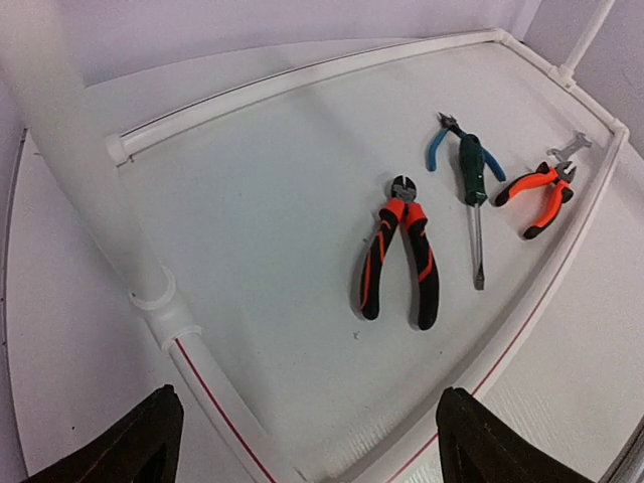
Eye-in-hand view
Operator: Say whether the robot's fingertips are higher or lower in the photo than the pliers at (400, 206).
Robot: lower
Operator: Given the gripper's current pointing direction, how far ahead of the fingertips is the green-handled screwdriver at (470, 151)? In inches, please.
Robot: approximately 12 in
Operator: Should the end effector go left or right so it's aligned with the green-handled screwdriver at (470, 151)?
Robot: right
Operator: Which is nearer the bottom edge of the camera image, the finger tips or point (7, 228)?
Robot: the finger tips
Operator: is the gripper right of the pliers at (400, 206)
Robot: no
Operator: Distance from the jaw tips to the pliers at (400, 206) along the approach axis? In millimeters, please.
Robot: approximately 235 mm
